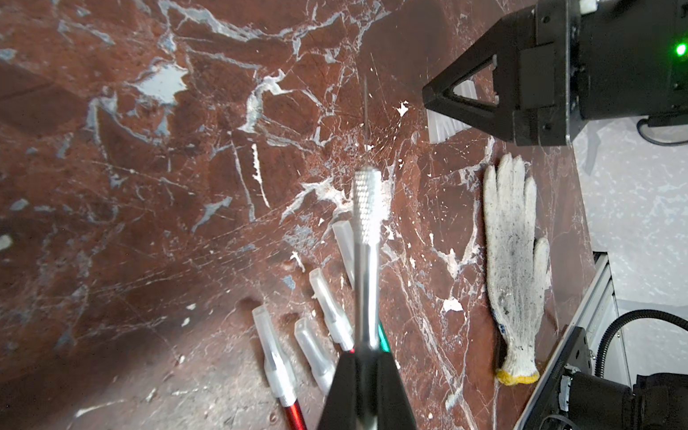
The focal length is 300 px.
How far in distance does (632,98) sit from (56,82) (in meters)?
0.248

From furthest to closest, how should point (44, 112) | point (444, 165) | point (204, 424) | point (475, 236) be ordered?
point (475, 236) > point (444, 165) > point (204, 424) > point (44, 112)

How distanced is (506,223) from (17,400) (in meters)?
0.343

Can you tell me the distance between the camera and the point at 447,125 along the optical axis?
259 millimetres

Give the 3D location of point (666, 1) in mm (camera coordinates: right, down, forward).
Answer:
(142, -88, 116)

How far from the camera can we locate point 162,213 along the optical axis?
0.136 m

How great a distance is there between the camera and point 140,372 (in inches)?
5.10

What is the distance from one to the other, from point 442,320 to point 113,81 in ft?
0.811

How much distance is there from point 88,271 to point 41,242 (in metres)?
0.017

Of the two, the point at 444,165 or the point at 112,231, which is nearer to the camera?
the point at 112,231

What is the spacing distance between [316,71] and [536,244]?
325mm

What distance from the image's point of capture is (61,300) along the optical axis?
0.385ft

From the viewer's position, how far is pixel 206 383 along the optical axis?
0.470 ft

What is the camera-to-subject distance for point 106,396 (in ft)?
0.405

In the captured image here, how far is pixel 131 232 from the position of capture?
0.424 ft

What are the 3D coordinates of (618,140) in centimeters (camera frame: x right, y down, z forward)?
(47.8, -12.1, 47.7)

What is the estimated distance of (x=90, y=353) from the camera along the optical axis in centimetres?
12.1

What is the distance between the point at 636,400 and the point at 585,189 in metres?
0.366

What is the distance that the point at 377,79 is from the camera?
214 millimetres

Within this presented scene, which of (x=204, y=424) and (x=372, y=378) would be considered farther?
(x=204, y=424)

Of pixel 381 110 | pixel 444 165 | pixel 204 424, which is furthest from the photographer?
pixel 444 165

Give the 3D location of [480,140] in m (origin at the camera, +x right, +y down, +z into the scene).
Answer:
(0.141, -0.072, 0.294)

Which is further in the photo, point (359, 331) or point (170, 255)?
point (170, 255)
